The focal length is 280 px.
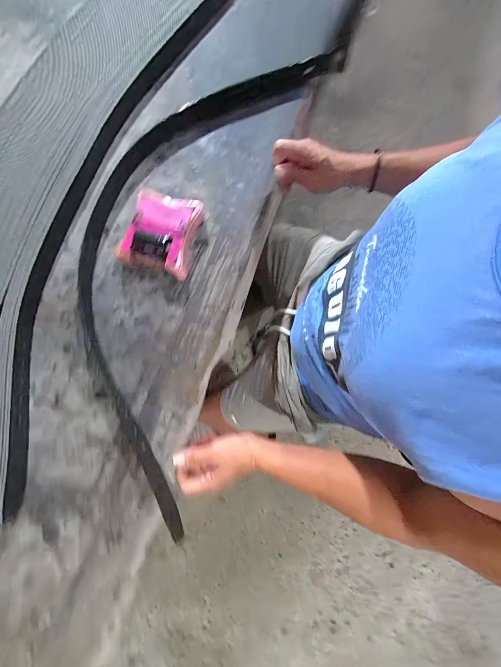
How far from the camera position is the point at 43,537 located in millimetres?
359

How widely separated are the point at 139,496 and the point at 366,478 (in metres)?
0.30

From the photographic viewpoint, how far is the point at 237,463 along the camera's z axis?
1.327 feet

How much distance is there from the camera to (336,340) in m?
0.32

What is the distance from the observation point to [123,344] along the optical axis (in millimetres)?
422

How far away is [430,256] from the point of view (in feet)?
0.72

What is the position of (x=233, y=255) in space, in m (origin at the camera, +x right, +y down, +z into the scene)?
(-0.028, -0.128, 0.461)

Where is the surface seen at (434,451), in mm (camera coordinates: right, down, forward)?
(123, 79, 189)

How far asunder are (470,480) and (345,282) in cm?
22.4

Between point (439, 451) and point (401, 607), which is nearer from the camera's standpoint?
point (439, 451)

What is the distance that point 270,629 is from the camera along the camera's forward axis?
1.05 m

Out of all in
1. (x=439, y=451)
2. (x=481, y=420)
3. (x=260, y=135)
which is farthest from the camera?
(x=260, y=135)

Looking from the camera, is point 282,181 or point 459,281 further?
point 282,181

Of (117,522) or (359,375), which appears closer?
(359,375)

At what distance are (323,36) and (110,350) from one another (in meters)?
1.07

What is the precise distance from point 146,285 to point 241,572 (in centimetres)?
115.6

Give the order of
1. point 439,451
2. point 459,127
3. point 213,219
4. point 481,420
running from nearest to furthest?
point 481,420
point 439,451
point 213,219
point 459,127

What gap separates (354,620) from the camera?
1.05 meters

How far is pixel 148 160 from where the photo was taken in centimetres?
48.3

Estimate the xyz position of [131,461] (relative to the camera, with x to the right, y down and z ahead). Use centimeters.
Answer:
(-16.4, 17.6, 39.0)

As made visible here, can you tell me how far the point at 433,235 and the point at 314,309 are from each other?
7.33 inches

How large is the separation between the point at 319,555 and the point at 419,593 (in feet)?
1.29

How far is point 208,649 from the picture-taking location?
1024 mm
